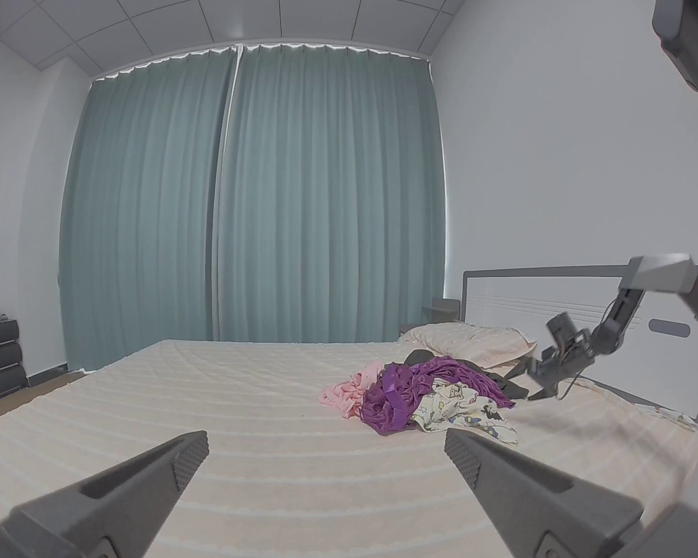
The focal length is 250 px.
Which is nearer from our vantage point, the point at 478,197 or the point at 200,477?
the point at 200,477

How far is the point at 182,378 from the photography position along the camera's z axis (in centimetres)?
77.3

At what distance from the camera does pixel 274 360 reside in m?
1.09

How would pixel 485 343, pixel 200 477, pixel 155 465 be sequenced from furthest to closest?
pixel 485 343
pixel 200 477
pixel 155 465

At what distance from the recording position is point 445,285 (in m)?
1.98

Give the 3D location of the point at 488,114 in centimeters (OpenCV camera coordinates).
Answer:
(90.3, -107.0, 139.4)

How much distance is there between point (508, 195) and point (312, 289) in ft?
4.57

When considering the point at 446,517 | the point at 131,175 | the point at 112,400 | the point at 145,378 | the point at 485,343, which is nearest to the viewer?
the point at 446,517

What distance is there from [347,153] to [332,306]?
117.2 cm

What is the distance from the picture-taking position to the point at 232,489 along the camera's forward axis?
0.31 meters

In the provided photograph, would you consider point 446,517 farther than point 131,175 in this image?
No

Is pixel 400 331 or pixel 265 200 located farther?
pixel 400 331

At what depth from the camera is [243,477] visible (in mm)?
350

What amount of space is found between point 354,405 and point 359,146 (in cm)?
186.7

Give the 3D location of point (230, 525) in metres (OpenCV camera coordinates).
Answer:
(-0.167, 0.357, 0.238)

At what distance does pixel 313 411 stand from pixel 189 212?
1.73 meters

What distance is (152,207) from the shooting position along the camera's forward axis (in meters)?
1.61

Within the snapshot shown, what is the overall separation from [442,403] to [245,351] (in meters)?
0.99

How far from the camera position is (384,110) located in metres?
1.93

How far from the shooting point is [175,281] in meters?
1.64

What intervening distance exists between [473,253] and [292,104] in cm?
177.3

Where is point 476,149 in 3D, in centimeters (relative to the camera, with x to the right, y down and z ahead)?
(86.9, -88.5, 155.4)

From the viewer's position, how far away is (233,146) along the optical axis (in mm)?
1718
